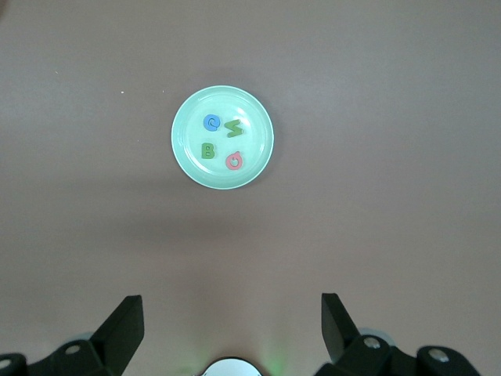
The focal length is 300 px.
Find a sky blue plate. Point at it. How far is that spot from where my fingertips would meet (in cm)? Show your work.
Where the fingertips would meet: pixel (232, 299), depth ≈ 16.4 cm
Sky blue plate: pixel (221, 125), depth ≈ 59.9 cm
Forward = object depth - fingertip depth = 59.9 - 16.4 = 43.5 cm
Right of the fingertips ≈ -4.9 cm
Down from the fingertips ≈ -18.5 cm
Straight-line distance = √(forward² + right² + down²) = √(43.5² + (-4.9)² + (-18.5)²) = 47.5 cm
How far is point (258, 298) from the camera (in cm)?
67.1
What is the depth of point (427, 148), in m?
0.599
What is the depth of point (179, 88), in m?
0.592
